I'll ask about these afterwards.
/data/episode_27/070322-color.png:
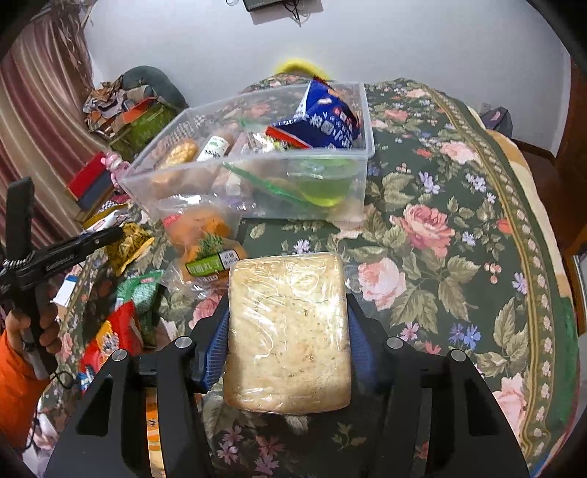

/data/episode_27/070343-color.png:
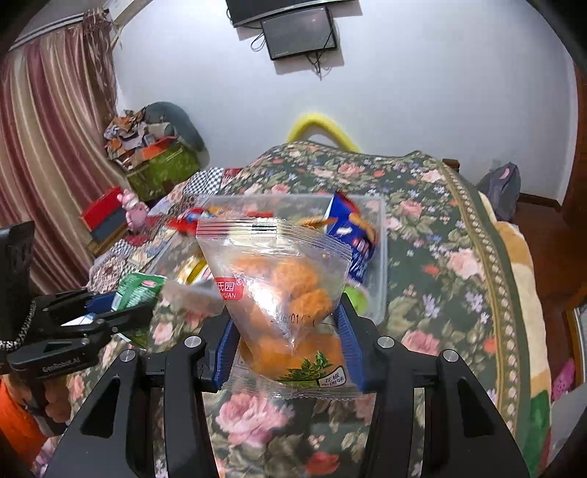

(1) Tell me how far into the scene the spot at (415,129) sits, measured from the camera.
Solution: 1.079 m
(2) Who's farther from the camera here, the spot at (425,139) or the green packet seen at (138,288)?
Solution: the spot at (425,139)
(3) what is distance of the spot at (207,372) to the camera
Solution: 0.063 m
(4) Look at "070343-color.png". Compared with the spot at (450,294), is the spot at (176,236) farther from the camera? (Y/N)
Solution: Y
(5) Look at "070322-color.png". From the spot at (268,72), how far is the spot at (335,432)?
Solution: 1.570 m
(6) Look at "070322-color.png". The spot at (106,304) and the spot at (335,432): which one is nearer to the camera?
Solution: the spot at (335,432)
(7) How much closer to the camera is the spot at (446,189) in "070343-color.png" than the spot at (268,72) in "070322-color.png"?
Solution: 0.755 m
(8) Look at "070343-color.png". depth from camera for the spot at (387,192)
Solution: 0.428 m
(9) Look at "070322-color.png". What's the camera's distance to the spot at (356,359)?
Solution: 0.081 m
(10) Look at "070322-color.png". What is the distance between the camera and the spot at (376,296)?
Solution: 0.138 m
